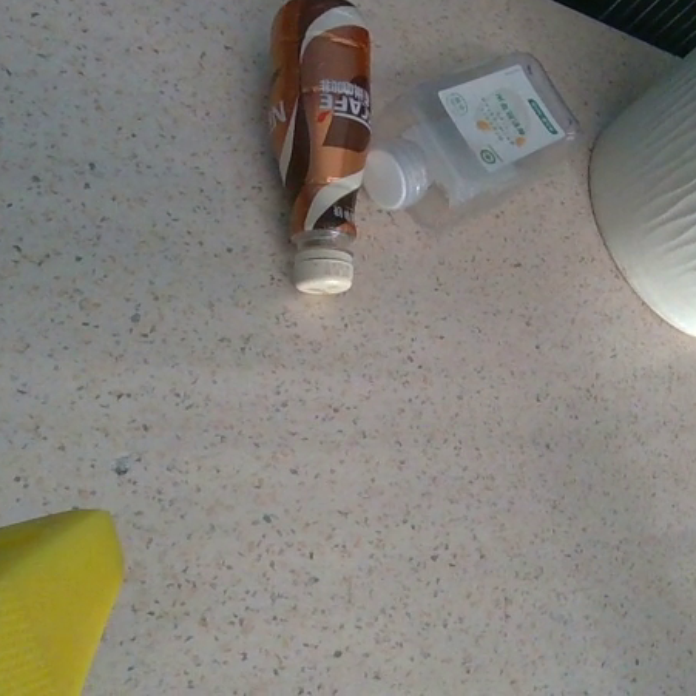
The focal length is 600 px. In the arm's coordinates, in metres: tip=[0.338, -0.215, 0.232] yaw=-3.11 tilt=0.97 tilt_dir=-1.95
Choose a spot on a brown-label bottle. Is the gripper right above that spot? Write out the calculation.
Brown-label bottle: pixel (321, 125)
Where the gripper would land: (170, 556)
Error right in the image ≈ 0.036 m
Error up in the image ≈ 0.215 m
Image right, in the arm's axes = (cos(yaw), sin(yaw)) = (cos(-3.11), sin(-3.11)) = (-1.000, -0.032)
Image up, in the arm's axes = (-sin(yaw), cos(yaw)) = (0.032, -1.000)
Move = error right * image right + error up * image up = 0.036 * (-1.000, -0.032) + 0.215 * (0.032, -1.000) = (-0.029, -0.216) m
Goal = tip + move = (0.338, -0.215) + (-0.029, -0.216) = (0.309, -0.431) m
Length of the move = sqrt((-0.029)^2 + (-0.216)^2) = 0.218 m
Lined up (within 0.02 m)? 0.218 >= 0.02, so no
